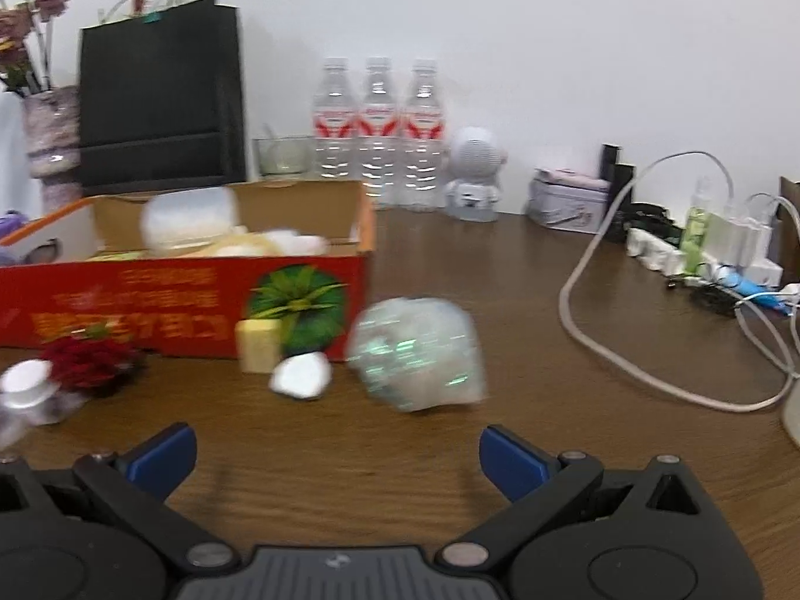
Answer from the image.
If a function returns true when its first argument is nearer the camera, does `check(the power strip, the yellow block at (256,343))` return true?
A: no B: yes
A: no

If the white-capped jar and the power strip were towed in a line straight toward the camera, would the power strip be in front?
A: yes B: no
B: no

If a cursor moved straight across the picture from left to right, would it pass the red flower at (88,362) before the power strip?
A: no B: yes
B: yes

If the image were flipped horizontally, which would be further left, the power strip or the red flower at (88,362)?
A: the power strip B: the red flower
A: the power strip

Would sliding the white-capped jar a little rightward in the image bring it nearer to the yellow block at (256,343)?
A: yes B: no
A: yes

